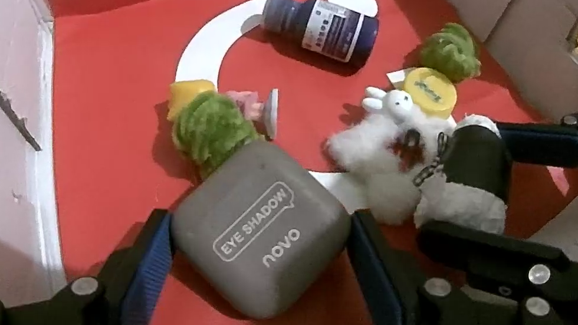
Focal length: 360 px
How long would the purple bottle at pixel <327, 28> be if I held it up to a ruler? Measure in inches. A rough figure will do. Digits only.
2

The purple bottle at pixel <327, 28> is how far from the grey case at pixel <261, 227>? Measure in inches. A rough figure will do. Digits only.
4

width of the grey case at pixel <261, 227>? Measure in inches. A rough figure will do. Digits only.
2

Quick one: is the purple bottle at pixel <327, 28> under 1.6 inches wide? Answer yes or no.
yes

